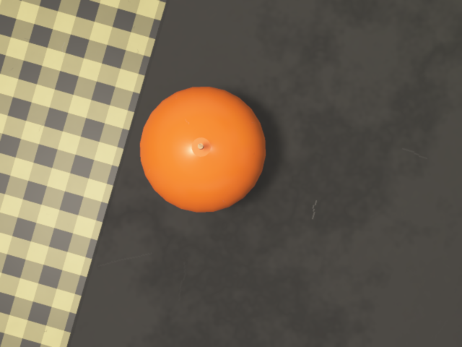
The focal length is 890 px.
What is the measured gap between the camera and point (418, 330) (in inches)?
18.57

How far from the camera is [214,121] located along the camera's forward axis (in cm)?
41.8

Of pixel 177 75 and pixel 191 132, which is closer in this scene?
pixel 191 132

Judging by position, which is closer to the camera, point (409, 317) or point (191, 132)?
point (191, 132)

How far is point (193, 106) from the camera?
421mm

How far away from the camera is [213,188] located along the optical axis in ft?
1.380

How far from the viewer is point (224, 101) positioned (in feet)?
1.398

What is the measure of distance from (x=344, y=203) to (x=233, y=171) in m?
0.081

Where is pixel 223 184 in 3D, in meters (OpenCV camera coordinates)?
(-0.004, 0.005, 0.421)

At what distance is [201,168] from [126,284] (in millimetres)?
92

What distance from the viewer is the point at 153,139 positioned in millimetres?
424

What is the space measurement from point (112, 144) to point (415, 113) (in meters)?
0.685

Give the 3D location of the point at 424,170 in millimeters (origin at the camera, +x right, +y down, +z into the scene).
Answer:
(103, -2, 473)

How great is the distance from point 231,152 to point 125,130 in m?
0.708

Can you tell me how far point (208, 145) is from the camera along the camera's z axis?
0.416 m

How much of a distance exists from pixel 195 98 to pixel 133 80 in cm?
70.1

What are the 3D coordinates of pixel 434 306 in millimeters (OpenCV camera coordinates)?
(108, 71, 472)

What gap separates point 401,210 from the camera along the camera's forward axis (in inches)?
18.61

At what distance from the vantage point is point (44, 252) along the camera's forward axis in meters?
1.110

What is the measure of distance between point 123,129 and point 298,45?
2.169 feet
